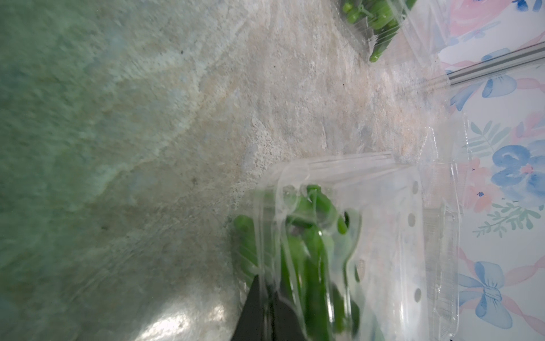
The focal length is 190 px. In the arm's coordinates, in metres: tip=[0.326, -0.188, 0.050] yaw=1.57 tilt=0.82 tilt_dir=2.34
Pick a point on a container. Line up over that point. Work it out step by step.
Container: pixel (398, 31)
Going straight down, the gripper lands at: (235, 260)
Error right in the picture: about 0.180 m
Error up in the picture: about 0.205 m
Picture right, in the arm's axes = (cos(yaw), sin(yaw)) = (cos(1.57), sin(1.57)) = (0.001, 1.000)
Picture up, in the arm's axes = (-sin(yaw), cos(yaw)) = (-1.000, 0.001)
Move = error right * picture right + error up * picture up = 0.180 * (0.001, 1.000) + 0.205 * (-1.000, 0.001) = (-0.205, 0.180) m
Target = tip + move = (0.326, -0.188) + (-0.205, 0.180) = (0.121, -0.008) m
Length of the move = sqrt((-0.205)^2 + 0.180^2) = 0.273 m
Lined up before moving (within 0.02 m)? 0.273 >= 0.02, so no
